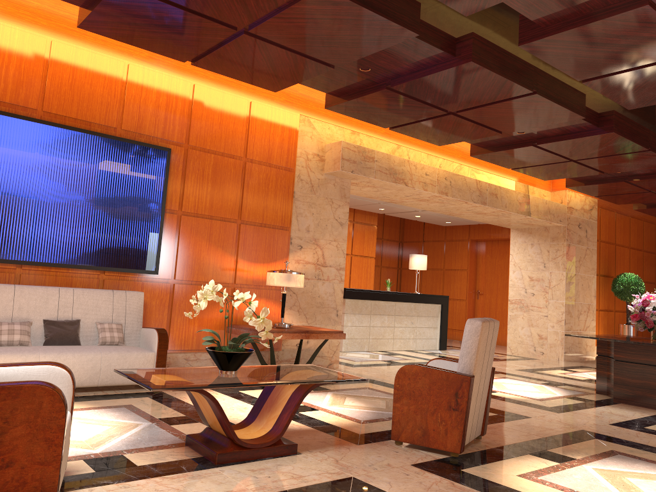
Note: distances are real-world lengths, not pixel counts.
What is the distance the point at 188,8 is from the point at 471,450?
4112mm

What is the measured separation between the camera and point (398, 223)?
17.0 metres

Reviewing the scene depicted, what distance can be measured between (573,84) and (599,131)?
3.42ft

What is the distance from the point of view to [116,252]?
20.0ft

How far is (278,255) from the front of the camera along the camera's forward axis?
7.48 meters

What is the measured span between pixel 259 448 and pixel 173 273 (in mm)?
3364

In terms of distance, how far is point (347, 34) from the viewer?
16.0 ft

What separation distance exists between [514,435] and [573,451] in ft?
1.61

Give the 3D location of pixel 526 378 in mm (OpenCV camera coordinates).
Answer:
(2924, 2288, 8344)

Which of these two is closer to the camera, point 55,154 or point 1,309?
point 1,309

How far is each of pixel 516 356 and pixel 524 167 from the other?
449 centimetres

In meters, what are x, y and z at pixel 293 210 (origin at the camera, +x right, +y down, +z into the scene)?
(-0.47, -0.17, 7.73)

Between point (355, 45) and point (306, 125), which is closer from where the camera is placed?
point (355, 45)

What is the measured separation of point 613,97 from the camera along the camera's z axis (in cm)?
589

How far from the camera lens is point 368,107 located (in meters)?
6.78

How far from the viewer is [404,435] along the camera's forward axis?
4.09 m

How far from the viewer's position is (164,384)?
3.25 meters

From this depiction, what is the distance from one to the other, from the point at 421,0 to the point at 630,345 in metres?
4.67

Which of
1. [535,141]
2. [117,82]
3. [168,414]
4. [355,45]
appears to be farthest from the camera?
[535,141]

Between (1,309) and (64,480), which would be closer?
(64,480)

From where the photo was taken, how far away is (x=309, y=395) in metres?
5.86

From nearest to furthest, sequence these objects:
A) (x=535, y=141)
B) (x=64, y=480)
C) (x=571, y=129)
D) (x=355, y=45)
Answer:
(x=64, y=480)
(x=355, y=45)
(x=571, y=129)
(x=535, y=141)

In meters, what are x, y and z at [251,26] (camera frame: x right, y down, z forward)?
(-0.66, -1.70, 4.92)
